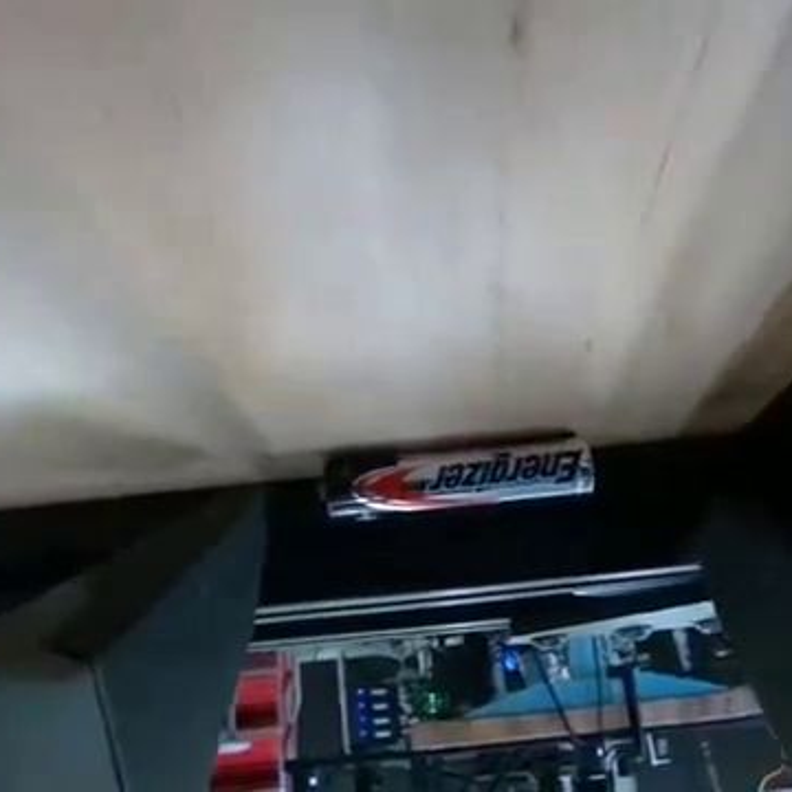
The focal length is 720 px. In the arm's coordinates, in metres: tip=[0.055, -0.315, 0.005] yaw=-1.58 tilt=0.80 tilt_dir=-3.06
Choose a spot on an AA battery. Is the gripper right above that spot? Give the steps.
AA battery: pixel (458, 476)
Where the gripper would land: (492, 479)
Error right in the image ≈ -0.005 m
Error up in the image ≈ -0.002 m
Image right, in the arm's axes = (cos(yaw), sin(yaw)) = (cos(-1.58), sin(-1.58)) = (-0.009, -1.000)
Image up, in the arm's axes = (-sin(yaw), cos(yaw)) = (1.000, -0.009)
Move = error right * image right + error up * image up = -0.005 * (-0.009, -1.000) + (-0.002) * (1.000, -0.009) = (-0.002, 0.005) m
Target = tip + move = (0.055, -0.315) + (-0.002, 0.005) = (0.053, -0.310) m
Length of the move = sqrt((-0.002)^2 + 0.005^2) = 0.005 m
Lined up (within 0.02 m)? 0.005 < 0.02, so yes
